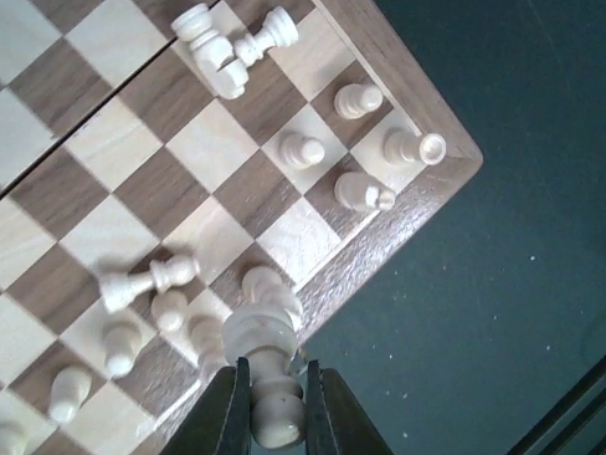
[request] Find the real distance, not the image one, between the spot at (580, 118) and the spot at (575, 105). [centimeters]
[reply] I get 0.9cm.
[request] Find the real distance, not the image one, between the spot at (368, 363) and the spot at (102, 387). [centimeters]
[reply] I get 14.2cm.
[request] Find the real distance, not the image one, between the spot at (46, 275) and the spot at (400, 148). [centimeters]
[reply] I get 16.6cm.
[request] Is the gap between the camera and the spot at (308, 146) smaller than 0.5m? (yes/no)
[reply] Yes.
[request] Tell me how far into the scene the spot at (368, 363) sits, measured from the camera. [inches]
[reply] Maybe 11.0in.
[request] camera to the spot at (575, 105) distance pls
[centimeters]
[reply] Around 29.3cm.
